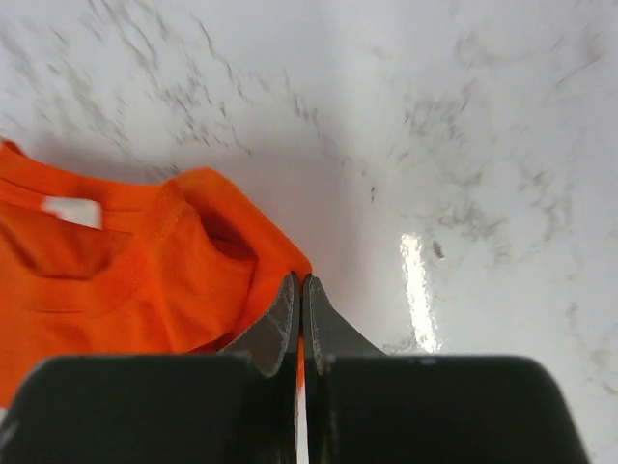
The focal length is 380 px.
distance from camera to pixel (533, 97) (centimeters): 22.3
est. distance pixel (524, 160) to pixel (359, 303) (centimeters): 13.6
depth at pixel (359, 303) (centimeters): 25.4
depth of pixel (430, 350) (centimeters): 25.2
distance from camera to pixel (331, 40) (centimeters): 23.4
